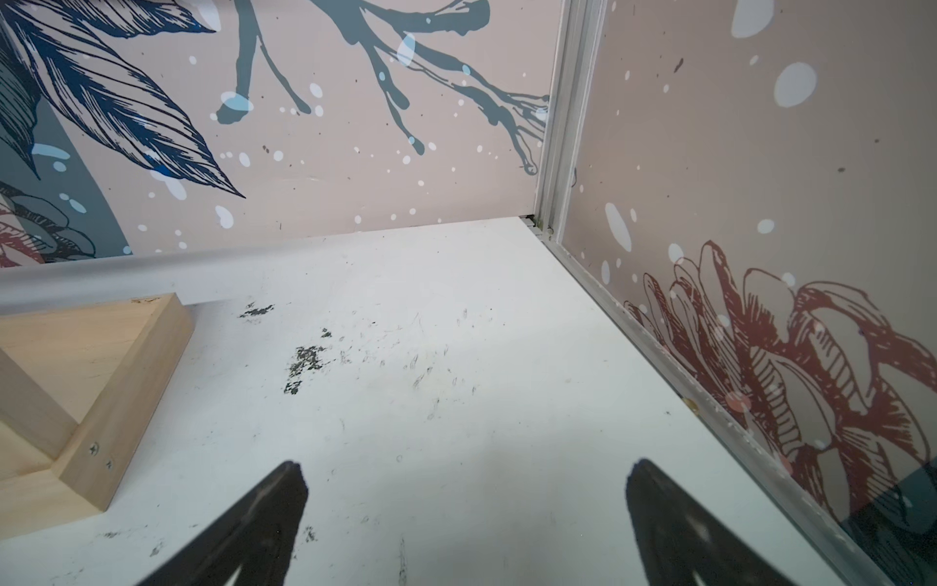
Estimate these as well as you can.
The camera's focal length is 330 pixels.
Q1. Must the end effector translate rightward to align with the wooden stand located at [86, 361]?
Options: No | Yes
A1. No

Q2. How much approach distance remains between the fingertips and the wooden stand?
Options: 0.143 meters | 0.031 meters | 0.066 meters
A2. 0.143 meters

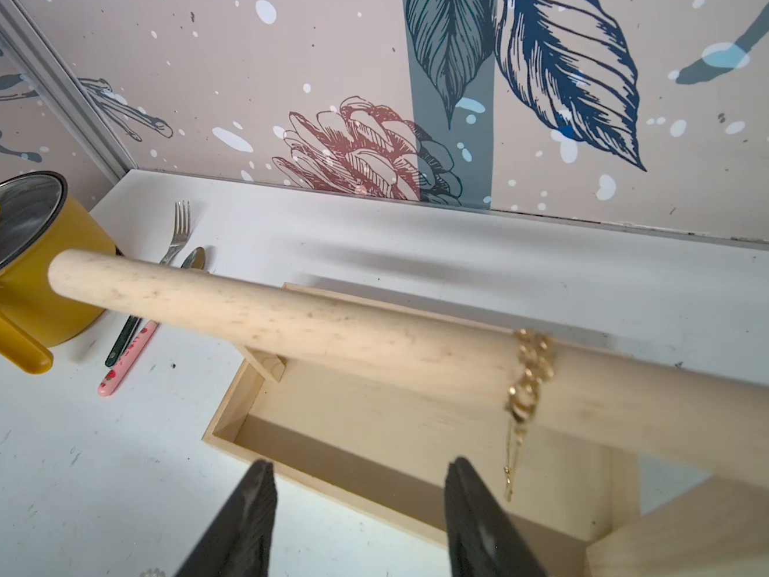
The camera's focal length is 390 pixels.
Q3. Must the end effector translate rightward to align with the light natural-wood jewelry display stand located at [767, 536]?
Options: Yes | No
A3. Yes

